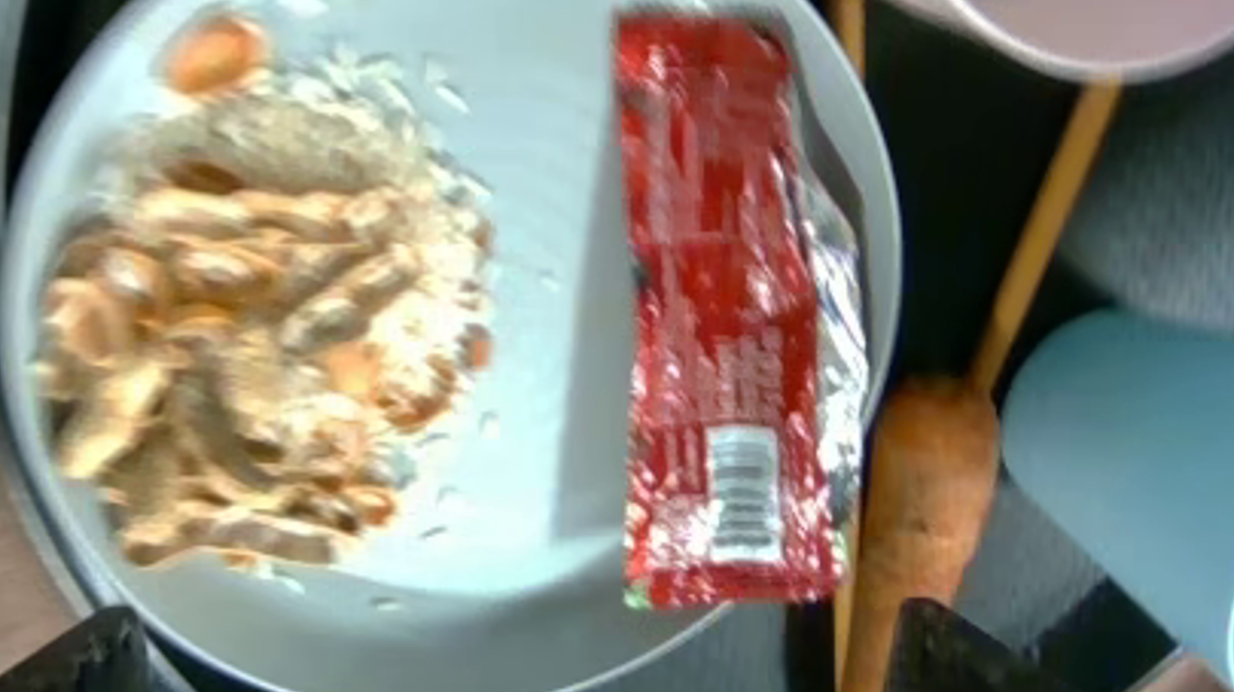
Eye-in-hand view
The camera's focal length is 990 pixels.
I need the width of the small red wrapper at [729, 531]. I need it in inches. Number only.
1.6
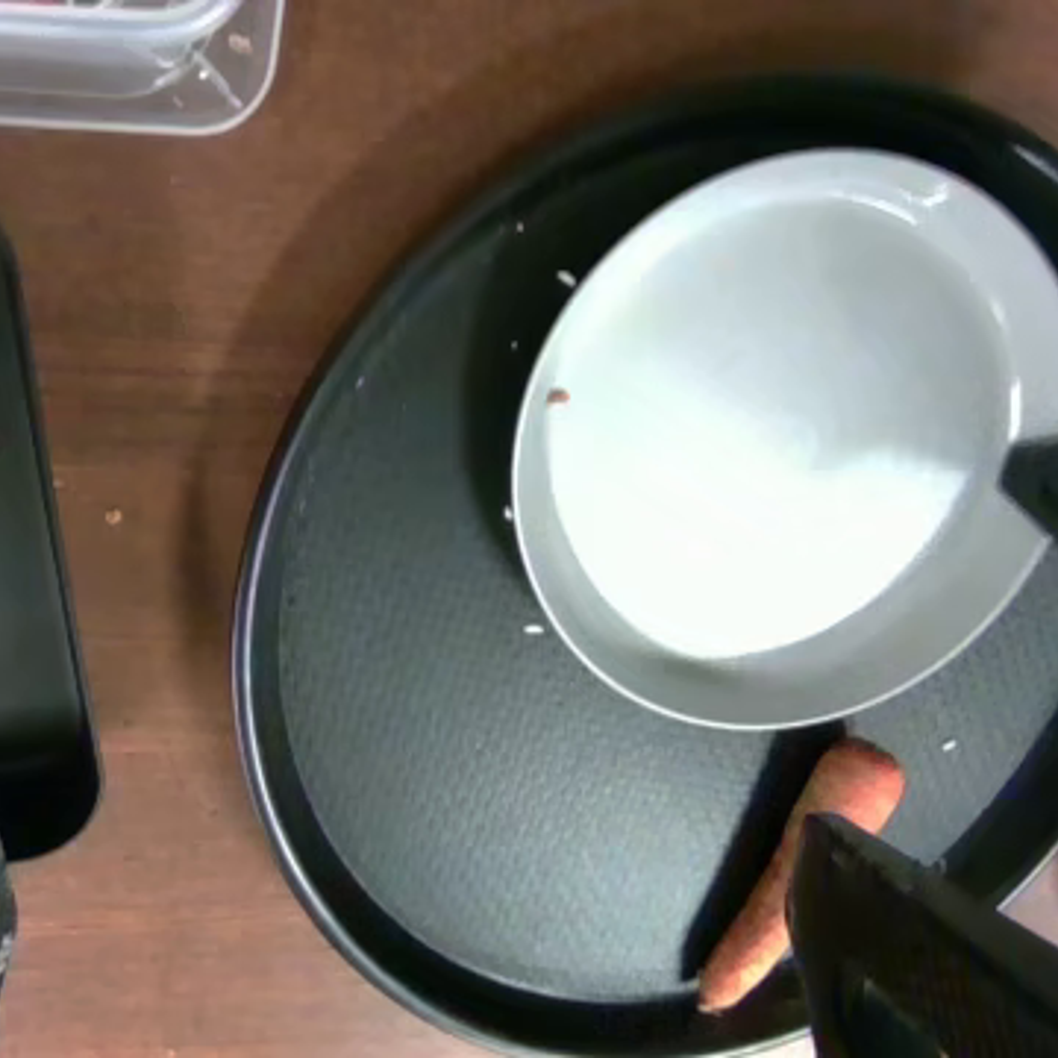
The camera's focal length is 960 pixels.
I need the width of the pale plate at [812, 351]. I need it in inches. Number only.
7.8
